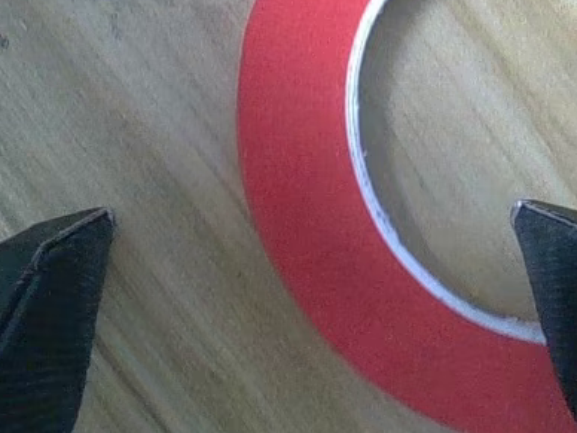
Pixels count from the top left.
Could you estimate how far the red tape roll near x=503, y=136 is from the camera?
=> 11.1 centimetres
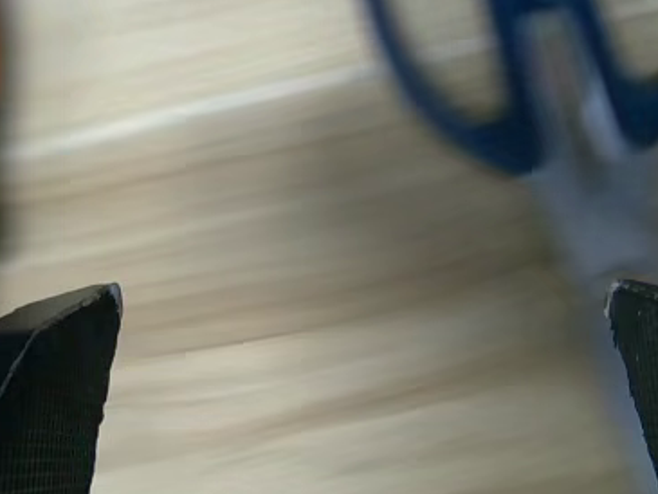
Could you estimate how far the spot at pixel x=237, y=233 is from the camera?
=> 17.8 centimetres
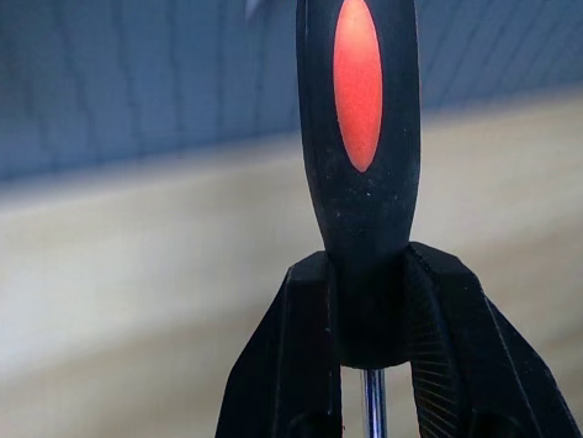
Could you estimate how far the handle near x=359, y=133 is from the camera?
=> 8.9 centimetres
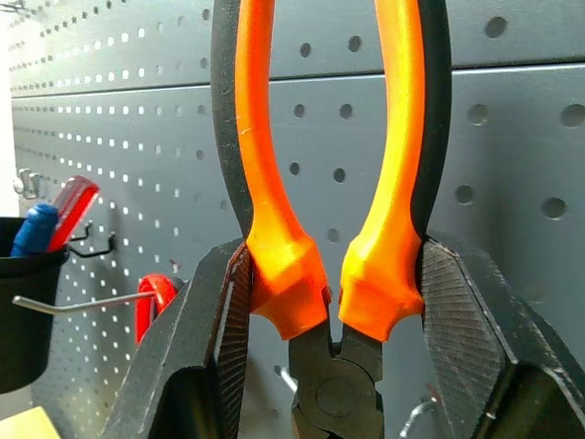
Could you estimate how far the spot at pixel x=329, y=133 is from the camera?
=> 16.5 centimetres
